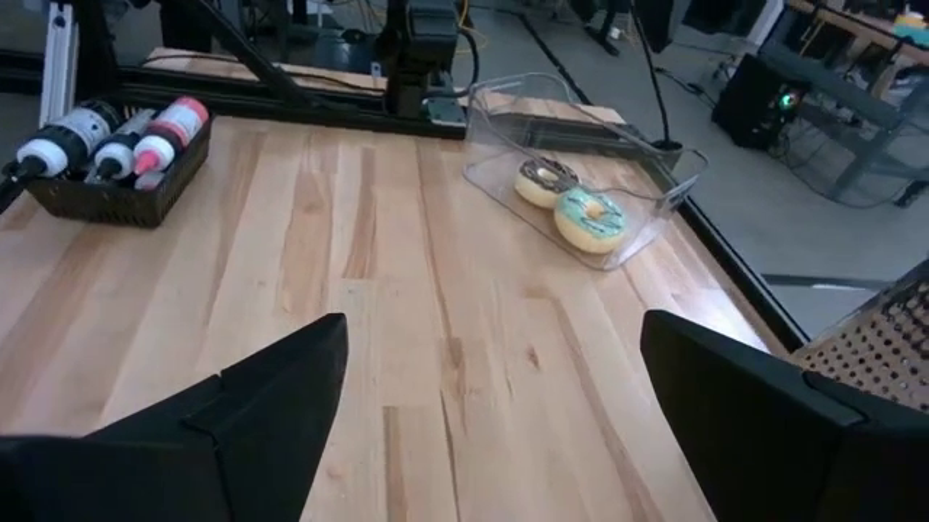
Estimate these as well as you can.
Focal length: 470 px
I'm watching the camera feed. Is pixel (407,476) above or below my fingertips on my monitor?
In the frame, pixel (407,476) is below the fingertips.
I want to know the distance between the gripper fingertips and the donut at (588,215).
Distance is 43.7 cm.
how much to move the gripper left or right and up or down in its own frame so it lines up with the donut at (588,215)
Move the gripper 12.7 cm right and 8.3 cm down.
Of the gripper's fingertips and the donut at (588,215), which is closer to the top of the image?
The donut at (588,215) is nearer the top of the image than the gripper's fingertips.
